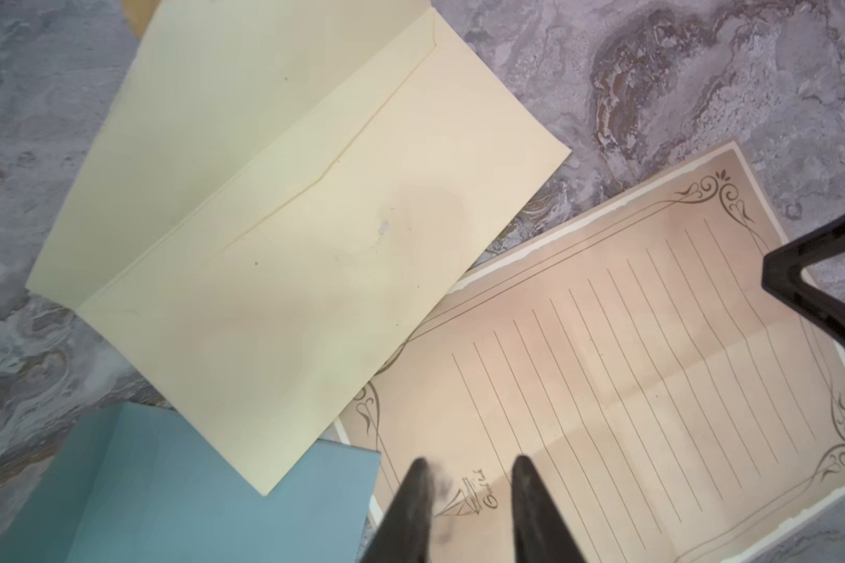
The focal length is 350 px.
Q1. How far back from the lens is the teal envelope @ (139, 515)?
A1. 14.8 centimetres

Q2. For this image, determine the depth of the cream envelope @ (317, 156).
A2. 17.8 centimetres

Q3. Before I go further, how long is the cream envelope @ (317, 156)?
A3. 22.2 centimetres

Q4. I want to know how far the cream envelope @ (317, 156) is from the teal envelope @ (139, 515).
A4. 16.6 centimetres

